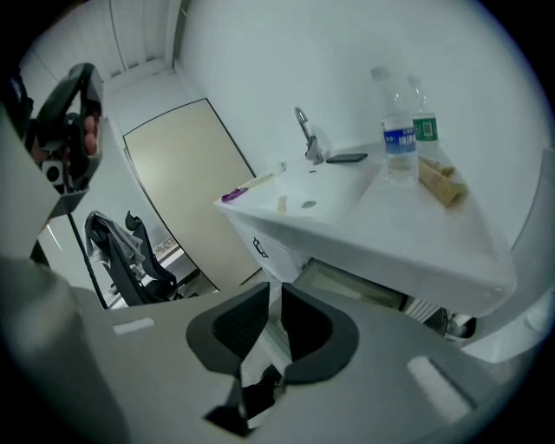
**Work out how far the spot at pixel 281,199 is from the drawer located at 347,285.**
~54.5 cm.

**Which of these two is further from the camera: the drawer located at 347,285, the spot at pixel 281,199?**
The spot at pixel 281,199.

**In this image, which is closer: the spot at pixel 329,159 or the spot at pixel 363,289?**
The spot at pixel 363,289.

**Okay, the spot at pixel 186,149 versus the spot at pixel 370,129: which one's closer to the camera?**
The spot at pixel 370,129.

**Can you tell how far the spot at pixel 193,237 is from the camera?**
~105.5 cm.

**Depth of the spot at pixel 196,194 from the viewer?**
~104.3 cm.

